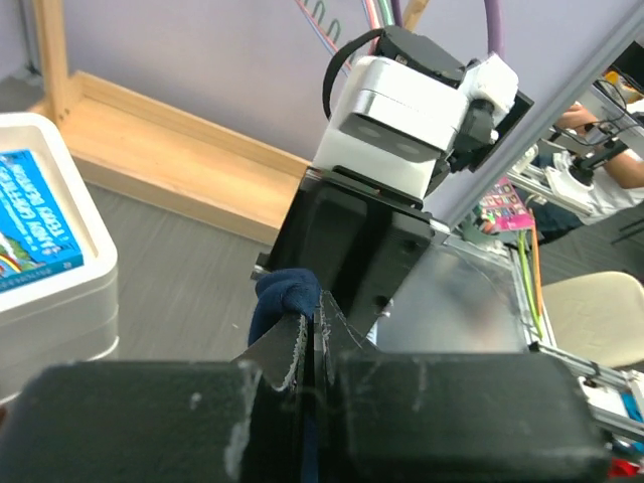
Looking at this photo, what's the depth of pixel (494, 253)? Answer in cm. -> approximately 105.6 cm
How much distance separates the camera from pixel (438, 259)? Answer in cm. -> approximately 95.6 cm
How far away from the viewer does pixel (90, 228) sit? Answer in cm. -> approximately 37.0 cm
